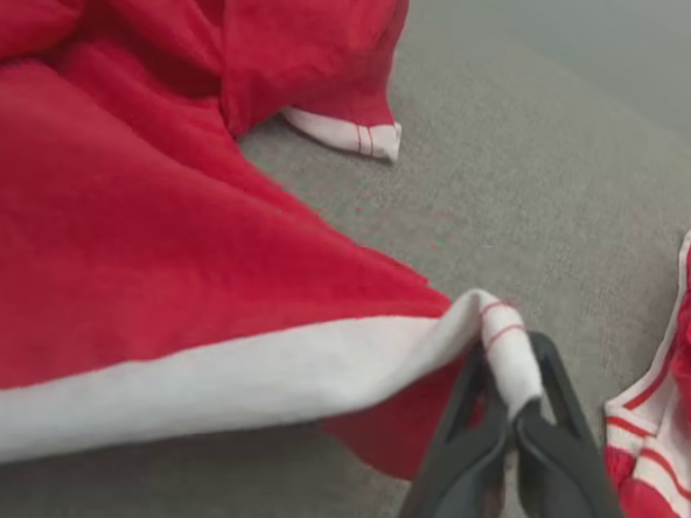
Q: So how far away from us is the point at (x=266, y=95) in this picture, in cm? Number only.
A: 22.0
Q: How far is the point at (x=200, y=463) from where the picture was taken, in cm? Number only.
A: 16.2
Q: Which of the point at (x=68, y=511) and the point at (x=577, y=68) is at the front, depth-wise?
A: point at (x=68, y=511)
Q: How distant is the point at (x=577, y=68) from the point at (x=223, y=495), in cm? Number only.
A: 63.4
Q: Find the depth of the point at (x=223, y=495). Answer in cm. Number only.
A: 15.8
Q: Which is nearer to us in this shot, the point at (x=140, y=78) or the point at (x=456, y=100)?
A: point at (x=140, y=78)
